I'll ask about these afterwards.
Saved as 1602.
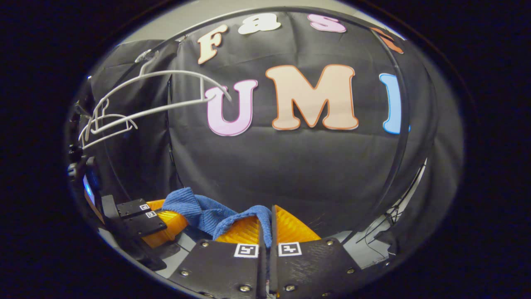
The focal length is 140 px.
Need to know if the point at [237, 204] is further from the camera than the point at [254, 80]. yes
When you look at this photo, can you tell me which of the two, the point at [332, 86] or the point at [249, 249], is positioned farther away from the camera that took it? the point at [332, 86]
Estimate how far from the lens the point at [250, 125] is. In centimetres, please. about 57.5 centimeters
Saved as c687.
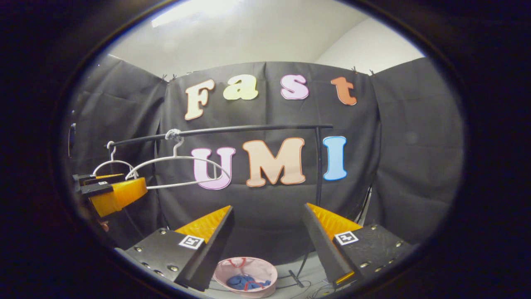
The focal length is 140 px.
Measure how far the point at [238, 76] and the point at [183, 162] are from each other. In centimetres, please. about 75.1 centimeters
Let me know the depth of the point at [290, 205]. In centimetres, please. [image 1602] about 63.7 centimeters
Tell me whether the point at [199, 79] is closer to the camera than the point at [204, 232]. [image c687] no
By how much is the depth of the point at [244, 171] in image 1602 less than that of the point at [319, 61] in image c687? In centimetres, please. 11.3 centimeters
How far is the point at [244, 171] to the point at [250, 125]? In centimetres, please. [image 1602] about 25.7 centimeters
